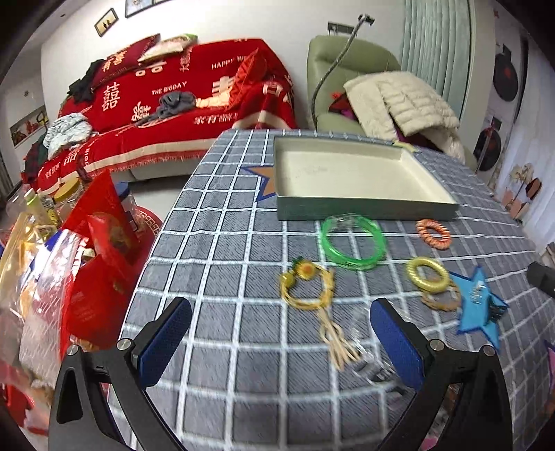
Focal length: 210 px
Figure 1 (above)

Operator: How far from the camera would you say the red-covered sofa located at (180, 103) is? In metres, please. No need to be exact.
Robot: Depth: 1.07 m.
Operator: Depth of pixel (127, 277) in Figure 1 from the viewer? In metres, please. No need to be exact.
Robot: 0.30 m.
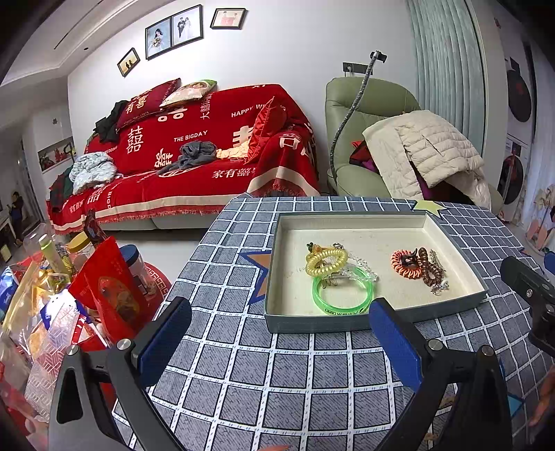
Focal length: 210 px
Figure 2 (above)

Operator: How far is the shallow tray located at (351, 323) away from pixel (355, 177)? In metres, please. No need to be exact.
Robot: About 0.69 m apart.
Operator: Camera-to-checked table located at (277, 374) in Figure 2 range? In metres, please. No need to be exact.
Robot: The checked table located at (277, 374) in Figure 2 sits about 0.18 m away.
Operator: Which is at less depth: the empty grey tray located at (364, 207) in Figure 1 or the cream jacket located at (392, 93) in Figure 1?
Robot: The empty grey tray is closer to the camera.
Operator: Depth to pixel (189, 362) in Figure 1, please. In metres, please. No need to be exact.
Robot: 0.14 m, roughly.
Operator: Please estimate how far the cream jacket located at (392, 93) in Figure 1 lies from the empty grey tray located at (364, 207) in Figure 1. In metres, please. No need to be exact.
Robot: Straight line: 0.74 m.
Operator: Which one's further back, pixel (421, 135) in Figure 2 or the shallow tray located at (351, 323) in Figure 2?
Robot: Pixel (421, 135) in Figure 2 is the farther one.
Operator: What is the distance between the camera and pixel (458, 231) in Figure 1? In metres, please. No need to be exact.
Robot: Estimated at 0.26 m.
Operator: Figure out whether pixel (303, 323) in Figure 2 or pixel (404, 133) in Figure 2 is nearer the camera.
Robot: Pixel (303, 323) in Figure 2 is closer to the camera.
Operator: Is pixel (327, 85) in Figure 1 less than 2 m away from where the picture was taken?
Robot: Yes.
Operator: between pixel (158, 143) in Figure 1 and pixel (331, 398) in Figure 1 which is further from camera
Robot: I think pixel (158, 143) in Figure 1.
